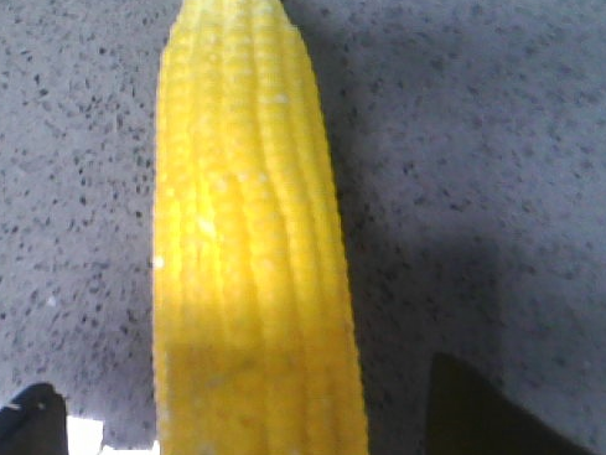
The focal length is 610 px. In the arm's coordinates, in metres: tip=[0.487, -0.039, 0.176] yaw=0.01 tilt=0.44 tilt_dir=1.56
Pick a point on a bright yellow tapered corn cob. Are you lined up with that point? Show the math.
Bright yellow tapered corn cob: pixel (264, 435)
Going straight down, the gripper lands at: (254, 410)
Gap right in the image ≈ 0.002 m
Gap up in the image ≈ -0.006 m
Image right, in the arm's axes = (cos(yaw), sin(yaw)) = (cos(0.01), sin(0.01)) = (1.000, 0.010)
Image up, in the arm's axes = (-sin(yaw), cos(yaw)) = (-0.010, 1.000)
Move = gap right × image right + gap up × image up = 0.002 × (1.000, 0.010) + (-0.006) × (-0.010, 1.000) = (0.002, -0.006) m
New position = tip + move = (0.487, -0.039) + (0.002, -0.006) = (0.489, -0.045) m
Distance to move = √(0.002² + (-0.006)²) = 0.006 m
Lined up (within 0.02 m)? 0.006 < 0.02, so yes
